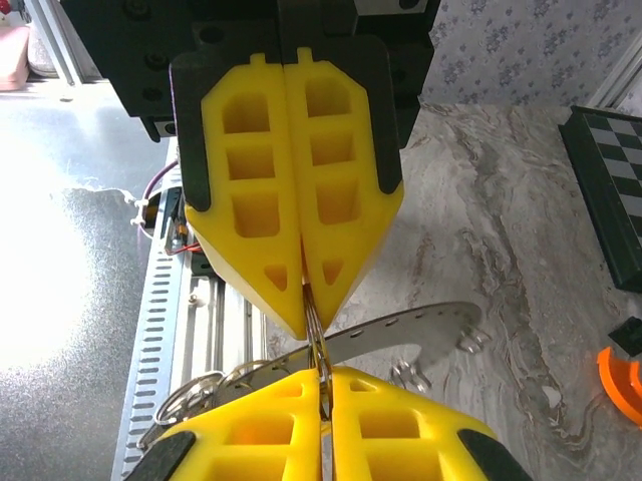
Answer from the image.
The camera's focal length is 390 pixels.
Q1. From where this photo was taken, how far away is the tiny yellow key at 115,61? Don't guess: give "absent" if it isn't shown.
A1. absent

